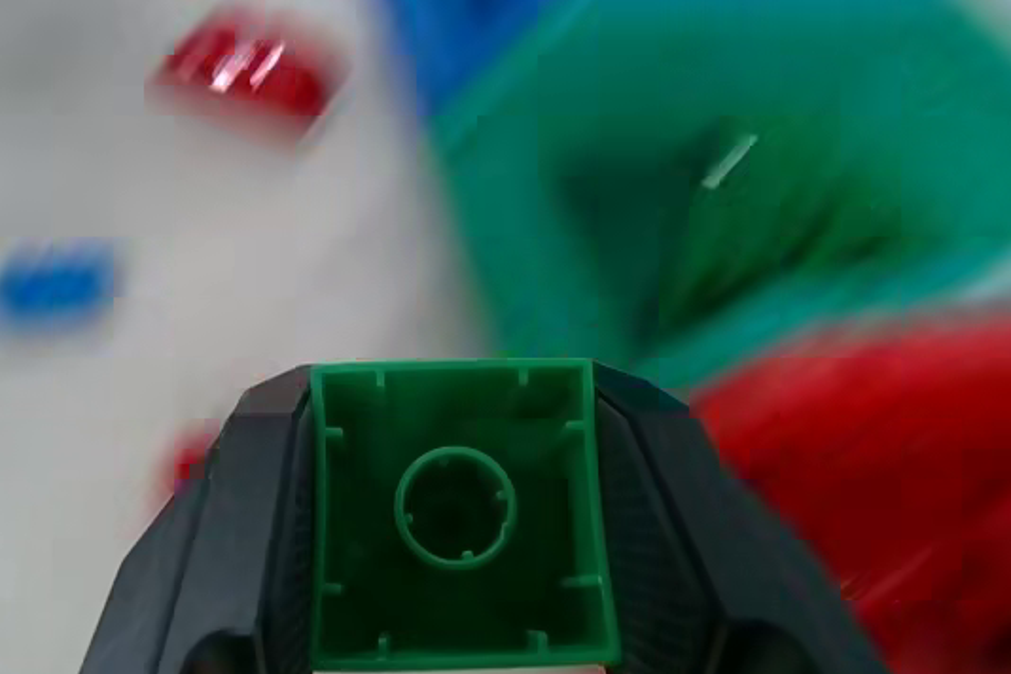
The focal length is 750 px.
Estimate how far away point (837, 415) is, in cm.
12.7
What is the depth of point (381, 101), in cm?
27.3
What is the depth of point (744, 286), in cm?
20.6
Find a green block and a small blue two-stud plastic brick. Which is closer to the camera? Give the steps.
Green block: pixel (461, 540), depth ≈ 8.7 cm
Small blue two-stud plastic brick: pixel (61, 284), depth ≈ 21.3 cm
Depths: 8.7 < 21.3
Answer: green block
